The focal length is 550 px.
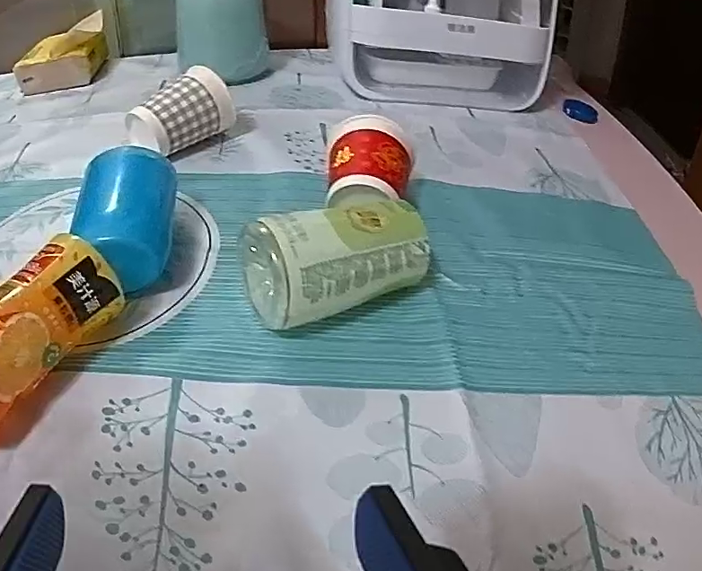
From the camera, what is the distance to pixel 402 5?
0.537m

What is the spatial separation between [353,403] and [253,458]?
6.4 centimetres

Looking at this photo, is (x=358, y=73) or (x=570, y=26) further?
(x=570, y=26)

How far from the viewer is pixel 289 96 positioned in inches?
23.77

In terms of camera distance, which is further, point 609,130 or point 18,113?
point 609,130

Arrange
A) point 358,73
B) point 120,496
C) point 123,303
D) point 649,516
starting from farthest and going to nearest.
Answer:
point 358,73, point 123,303, point 649,516, point 120,496

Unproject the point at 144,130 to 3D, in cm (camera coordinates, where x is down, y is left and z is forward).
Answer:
(-14.2, 17.5, 45.0)

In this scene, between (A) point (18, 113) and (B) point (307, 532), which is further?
(A) point (18, 113)

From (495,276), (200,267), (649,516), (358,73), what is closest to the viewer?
(649,516)

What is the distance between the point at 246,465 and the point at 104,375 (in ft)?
0.333

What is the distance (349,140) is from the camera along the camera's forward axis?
40.3 centimetres

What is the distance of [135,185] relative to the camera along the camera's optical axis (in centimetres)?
34.1

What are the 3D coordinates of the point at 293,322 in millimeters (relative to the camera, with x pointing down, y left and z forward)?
(21, 32, 308)

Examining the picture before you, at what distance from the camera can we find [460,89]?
0.622 metres

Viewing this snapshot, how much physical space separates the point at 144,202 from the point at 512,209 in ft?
1.000

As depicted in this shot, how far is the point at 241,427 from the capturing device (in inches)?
10.81

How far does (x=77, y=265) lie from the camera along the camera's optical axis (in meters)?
0.276

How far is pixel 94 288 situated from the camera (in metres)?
0.281

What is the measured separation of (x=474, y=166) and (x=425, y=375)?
271 mm

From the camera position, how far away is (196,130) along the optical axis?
472 millimetres

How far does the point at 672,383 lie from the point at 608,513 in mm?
127

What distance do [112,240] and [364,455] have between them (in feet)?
0.632

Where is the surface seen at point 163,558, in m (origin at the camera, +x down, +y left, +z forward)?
(0.123, 0.080, 0.215)
